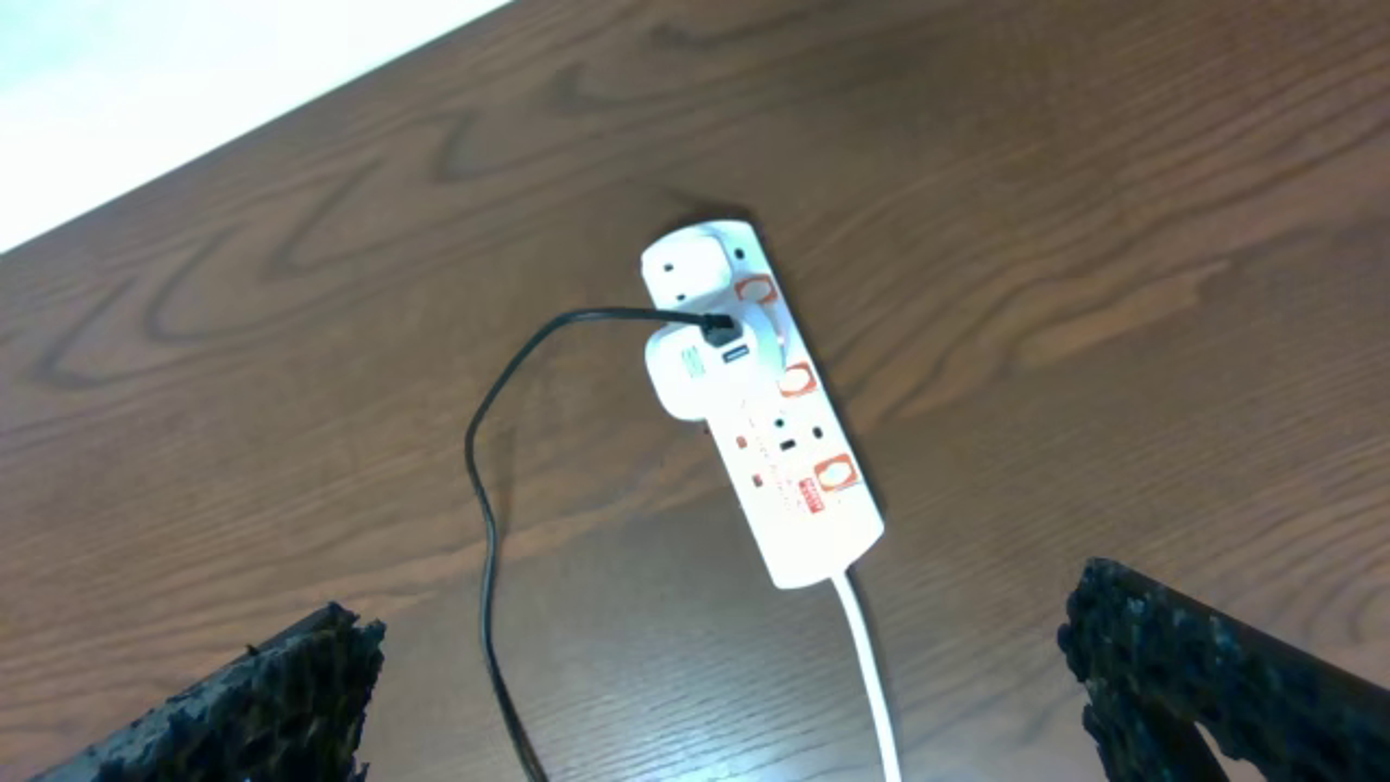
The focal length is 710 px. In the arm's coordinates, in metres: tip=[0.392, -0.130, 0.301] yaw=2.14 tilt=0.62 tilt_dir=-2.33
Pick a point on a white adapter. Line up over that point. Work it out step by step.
White adapter: pixel (741, 383)
Spot straight below the gripper: (781, 546)
Gap right in the picture ≈ -0.017 m
Gap up in the picture ≈ 0.082 m
Picture right, in the arm's axes = (cos(yaw), sin(yaw)) = (cos(2.14), sin(2.14)) = (-0.539, 0.842)
Picture up, in the arm's axes = (-sin(yaw), cos(yaw)) = (-0.842, -0.539)
Move = gap right * picture right + gap up * picture up = -0.017 * (-0.539, 0.842) + 0.082 * (-0.842, -0.539) = (-0.060, -0.059) m
Target = tip + move = (0.392, -0.130) + (-0.060, -0.059) = (0.332, -0.189) m
Length of the move = sqrt((-0.060)^2 + (-0.059)^2) = 0.084 m
Already lined up (within 0.02 m)? 0.084 >= 0.02, so no
